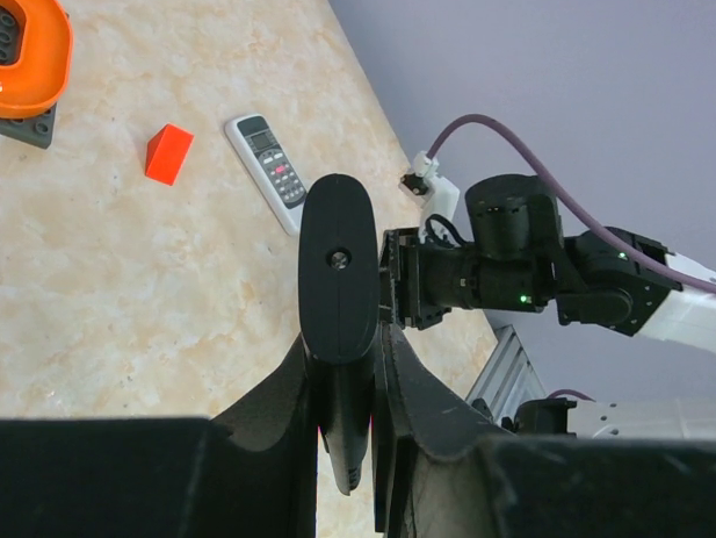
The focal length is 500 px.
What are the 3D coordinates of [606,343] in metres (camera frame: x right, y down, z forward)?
(0.405, 0.121, 0.818)

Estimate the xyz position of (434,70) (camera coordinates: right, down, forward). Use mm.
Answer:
(121, -315, 795)

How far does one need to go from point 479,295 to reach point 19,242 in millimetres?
362

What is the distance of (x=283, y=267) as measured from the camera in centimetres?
51.3

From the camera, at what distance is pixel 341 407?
104mm

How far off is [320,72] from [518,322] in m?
0.529

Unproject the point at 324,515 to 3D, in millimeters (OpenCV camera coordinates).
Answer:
(-30, 221, 447)

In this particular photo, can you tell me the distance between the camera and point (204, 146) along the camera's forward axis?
1.593ft

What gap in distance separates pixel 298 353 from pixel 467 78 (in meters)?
0.748

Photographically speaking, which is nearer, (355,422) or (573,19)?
(355,422)

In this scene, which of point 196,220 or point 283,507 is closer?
point 283,507

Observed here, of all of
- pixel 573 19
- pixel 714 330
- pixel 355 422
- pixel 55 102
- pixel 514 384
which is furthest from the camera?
pixel 514 384

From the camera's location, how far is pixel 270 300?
486mm

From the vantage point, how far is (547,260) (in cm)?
42.0

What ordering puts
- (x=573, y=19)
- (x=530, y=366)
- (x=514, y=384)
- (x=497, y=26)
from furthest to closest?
(x=530, y=366), (x=514, y=384), (x=497, y=26), (x=573, y=19)

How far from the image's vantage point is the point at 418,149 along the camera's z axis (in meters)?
0.855

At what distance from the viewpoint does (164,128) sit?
417 mm

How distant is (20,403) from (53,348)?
0.039 metres

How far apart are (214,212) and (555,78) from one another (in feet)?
1.741

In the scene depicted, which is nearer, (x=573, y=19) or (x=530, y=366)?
(x=573, y=19)

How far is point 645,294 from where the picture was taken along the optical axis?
0.388 meters

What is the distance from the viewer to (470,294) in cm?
45.8

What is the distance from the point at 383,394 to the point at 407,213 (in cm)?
65.6
